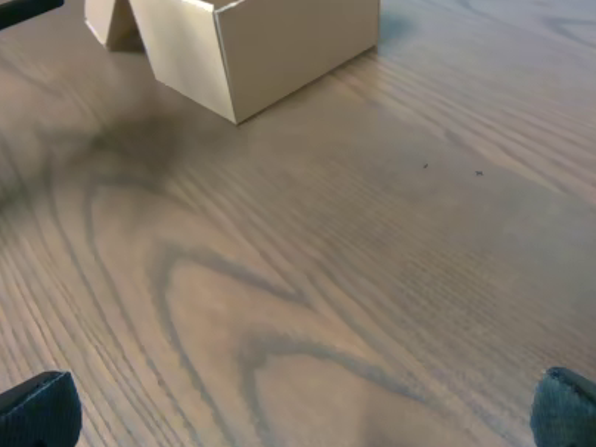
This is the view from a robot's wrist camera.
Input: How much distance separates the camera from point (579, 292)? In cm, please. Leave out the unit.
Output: 26.4
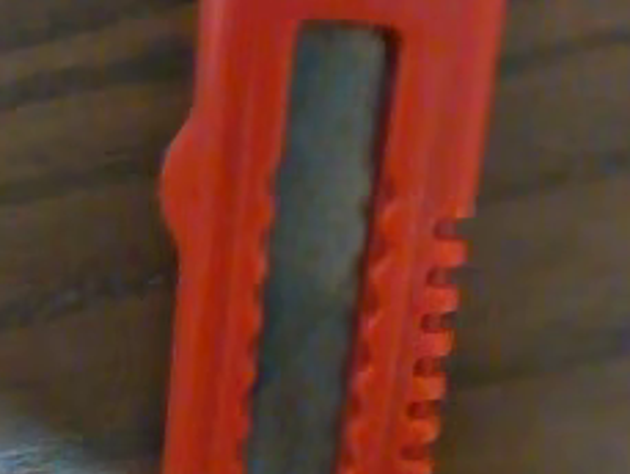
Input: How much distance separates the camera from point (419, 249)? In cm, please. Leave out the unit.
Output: 7.7
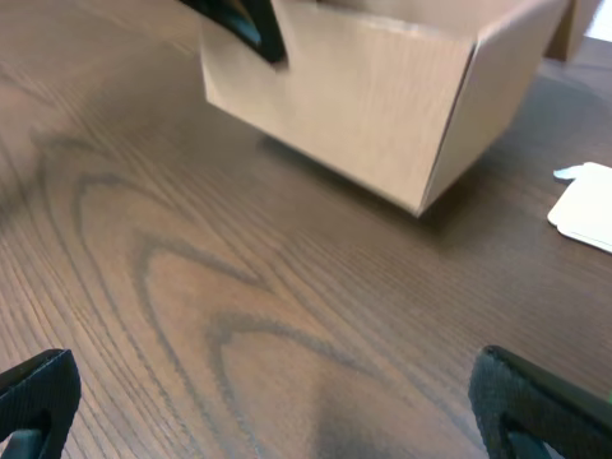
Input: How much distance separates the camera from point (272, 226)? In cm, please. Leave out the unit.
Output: 31.5
